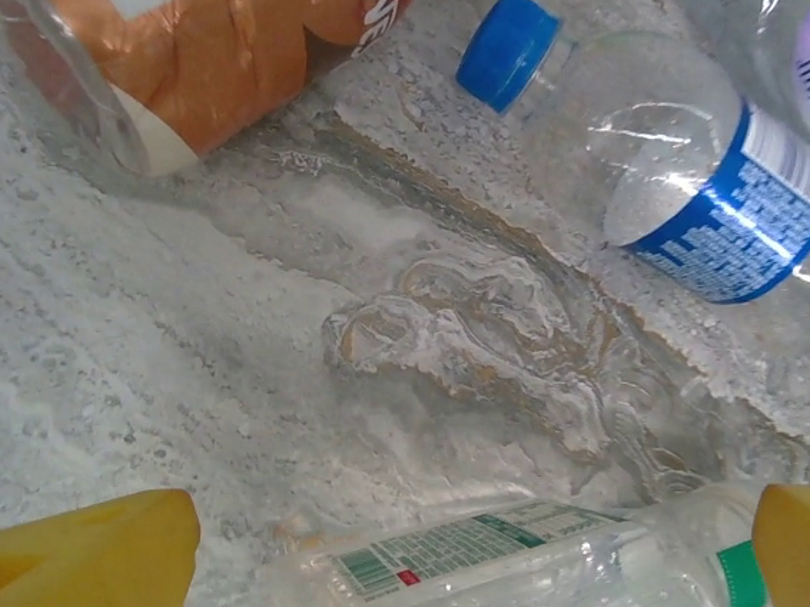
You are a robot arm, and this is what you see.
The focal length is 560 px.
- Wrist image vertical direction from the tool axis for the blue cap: up
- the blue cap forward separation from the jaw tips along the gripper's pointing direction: 10 cm
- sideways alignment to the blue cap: right 1 cm
